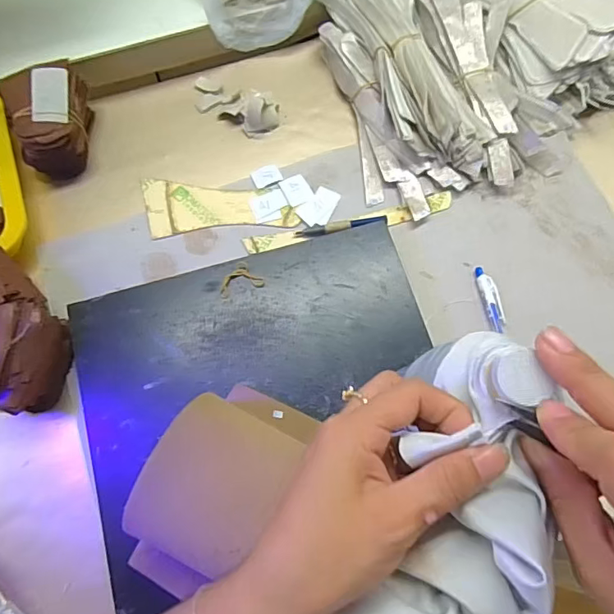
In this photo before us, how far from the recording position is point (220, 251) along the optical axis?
1.540 feet

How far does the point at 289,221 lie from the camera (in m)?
0.484

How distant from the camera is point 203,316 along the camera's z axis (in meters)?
0.428

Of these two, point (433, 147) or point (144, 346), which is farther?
point (433, 147)

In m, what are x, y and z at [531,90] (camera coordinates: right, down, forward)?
(0.219, -0.213, 0.513)

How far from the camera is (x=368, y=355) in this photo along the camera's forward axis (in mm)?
421

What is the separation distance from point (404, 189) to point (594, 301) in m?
0.201

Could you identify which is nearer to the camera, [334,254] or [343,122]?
[334,254]

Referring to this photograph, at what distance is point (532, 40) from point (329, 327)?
1.152 ft

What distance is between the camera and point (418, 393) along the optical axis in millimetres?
221

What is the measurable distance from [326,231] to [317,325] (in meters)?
0.100

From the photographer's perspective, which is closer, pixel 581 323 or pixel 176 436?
pixel 176 436

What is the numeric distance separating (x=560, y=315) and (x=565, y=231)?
0.085 metres

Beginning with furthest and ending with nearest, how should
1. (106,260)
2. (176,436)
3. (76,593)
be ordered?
(106,260) > (76,593) > (176,436)

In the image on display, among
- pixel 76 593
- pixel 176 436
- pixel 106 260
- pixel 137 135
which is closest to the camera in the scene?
pixel 176 436

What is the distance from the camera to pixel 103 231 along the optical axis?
1.546 feet

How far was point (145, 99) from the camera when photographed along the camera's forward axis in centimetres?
52.2

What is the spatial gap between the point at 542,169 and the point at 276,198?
0.265 metres

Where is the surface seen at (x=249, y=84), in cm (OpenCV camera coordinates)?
(-6.5, -23.8, 53.2)

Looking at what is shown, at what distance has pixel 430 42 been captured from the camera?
528mm

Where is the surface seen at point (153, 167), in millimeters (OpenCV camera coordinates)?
(-161, -143, 502)

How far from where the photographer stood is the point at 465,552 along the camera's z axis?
0.223 metres

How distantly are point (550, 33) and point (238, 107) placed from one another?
1.009 ft
